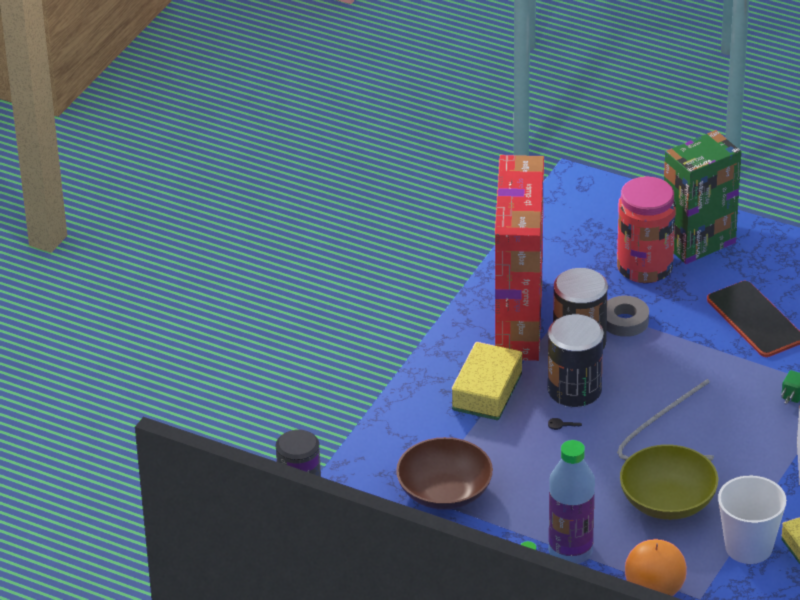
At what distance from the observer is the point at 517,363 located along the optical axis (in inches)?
173.81

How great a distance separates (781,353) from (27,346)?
1.567 metres

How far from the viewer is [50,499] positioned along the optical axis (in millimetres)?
5233

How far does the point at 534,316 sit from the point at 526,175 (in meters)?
0.194

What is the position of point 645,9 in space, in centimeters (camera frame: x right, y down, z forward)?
(47.5, -56.2, 625.6)

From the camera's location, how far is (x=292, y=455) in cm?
389.1

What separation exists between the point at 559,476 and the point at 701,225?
2.123ft

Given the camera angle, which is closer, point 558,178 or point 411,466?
point 411,466

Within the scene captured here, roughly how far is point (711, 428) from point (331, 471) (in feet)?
1.695

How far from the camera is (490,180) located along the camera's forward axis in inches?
230.44

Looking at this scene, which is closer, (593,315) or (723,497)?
(723,497)

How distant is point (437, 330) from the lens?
4528 mm

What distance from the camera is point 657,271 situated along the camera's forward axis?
4581 mm

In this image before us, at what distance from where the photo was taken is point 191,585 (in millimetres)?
3905

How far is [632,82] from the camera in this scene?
607.4 cm

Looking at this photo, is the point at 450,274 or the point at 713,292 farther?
the point at 450,274

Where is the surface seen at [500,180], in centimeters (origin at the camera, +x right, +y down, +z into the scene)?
(13.7, -16.3, 442.4)
